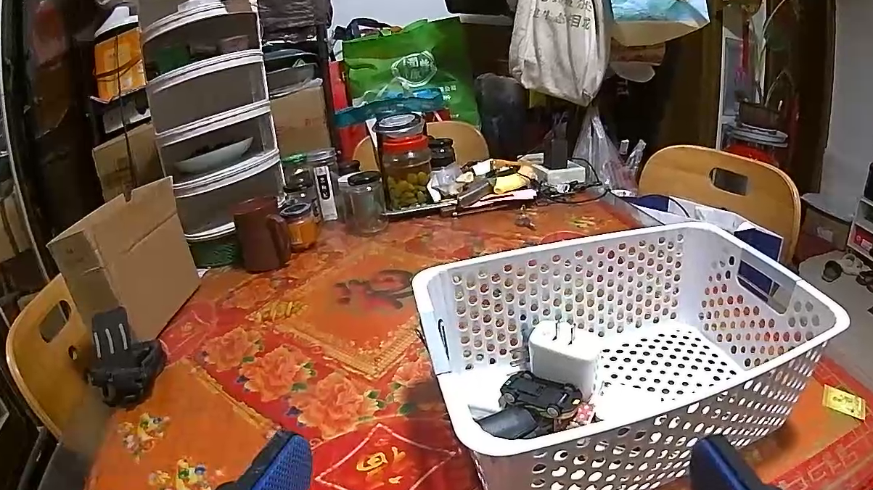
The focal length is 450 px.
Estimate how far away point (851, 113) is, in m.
2.120
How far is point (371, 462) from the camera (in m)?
0.354
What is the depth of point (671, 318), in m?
0.471
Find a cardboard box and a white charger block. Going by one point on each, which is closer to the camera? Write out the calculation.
Cardboard box: at (128, 255), depth ≈ 46.0 cm
White charger block: at (563, 354), depth ≈ 32.8 cm
Comparison: 32.8 < 46.0
Closer: white charger block
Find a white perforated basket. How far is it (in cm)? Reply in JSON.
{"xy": [708, 350], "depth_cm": 42.4}
